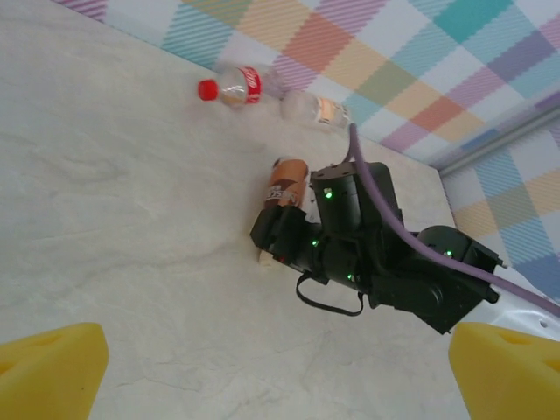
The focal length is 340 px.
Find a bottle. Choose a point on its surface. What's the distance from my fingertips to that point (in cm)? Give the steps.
Where the fingertips would meet: pixel (277, 341), depth ~ 9.3 cm
Bottle: pixel (306, 108), depth ~ 61.5 cm
Forward = object depth - fingertip depth = 61.5 - 9.3 = 52.2 cm
Right of the fingertips ~ 5.6 cm
Down from the fingertips ~ -21.8 cm
Straight-line distance = sqrt(forward**2 + right**2 + down**2) = sqrt(52.2**2 + 5.6**2 + (-21.8)**2) = 56.8 cm
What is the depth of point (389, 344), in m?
0.559
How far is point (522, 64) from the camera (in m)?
0.646
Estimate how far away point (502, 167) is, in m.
0.841
